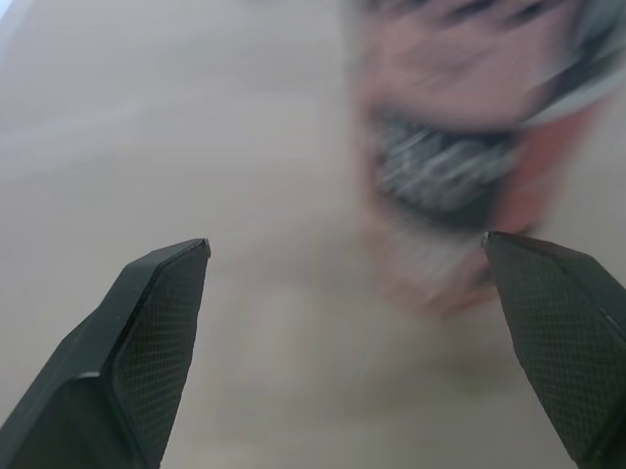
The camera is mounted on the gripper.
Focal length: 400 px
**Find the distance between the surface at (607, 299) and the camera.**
~6.4 cm

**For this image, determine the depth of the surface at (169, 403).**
~7.4 cm

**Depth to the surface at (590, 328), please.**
~6.3 cm

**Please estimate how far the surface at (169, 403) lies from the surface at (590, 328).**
~7.4 cm

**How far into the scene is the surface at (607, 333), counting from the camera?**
~6.0 cm

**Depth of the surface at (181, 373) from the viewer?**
~8.1 cm

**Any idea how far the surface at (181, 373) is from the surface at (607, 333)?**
~7.6 cm

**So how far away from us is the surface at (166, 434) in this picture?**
~7.3 cm

